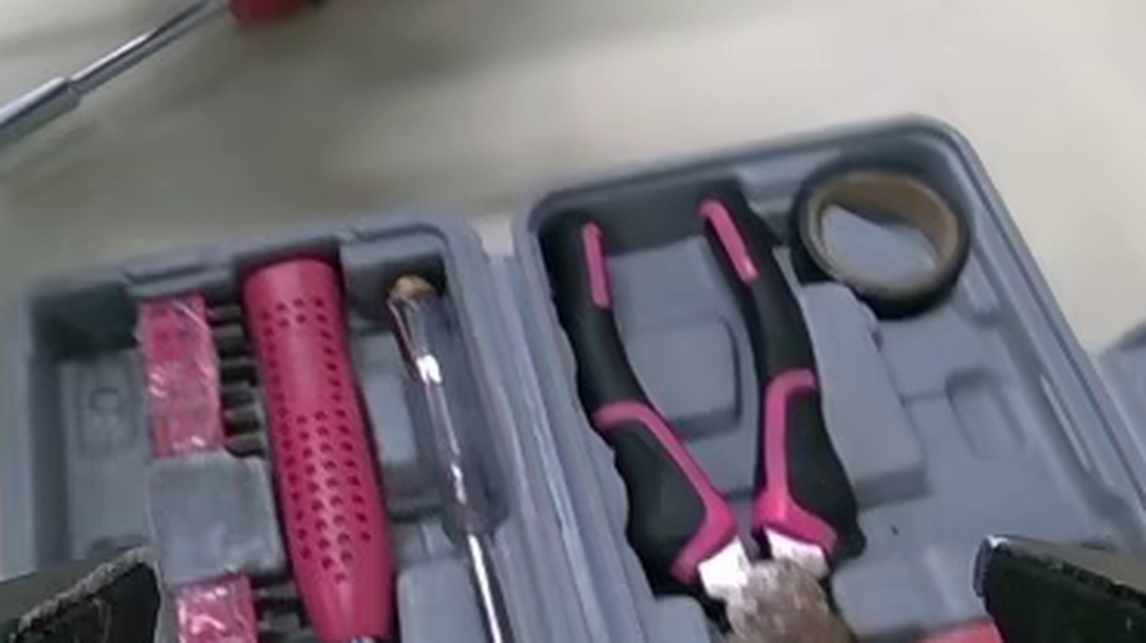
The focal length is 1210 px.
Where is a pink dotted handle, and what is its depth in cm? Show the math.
Location: (294, 313)
Edges: (272, 463), (369, 445)
Apparent size = √((369 − 272)² + (463 − 445)²) = 99 px
Physical size ≈ 2.2 cm
Depth = focal length × physical size ÷ apparent size = 1210 × 2.2 ÷ 99 = 26.9 cm
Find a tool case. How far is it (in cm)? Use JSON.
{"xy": [974, 421], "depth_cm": 27.6}
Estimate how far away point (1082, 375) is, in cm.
26.8
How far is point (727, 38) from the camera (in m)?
0.345
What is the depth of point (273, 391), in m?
0.284
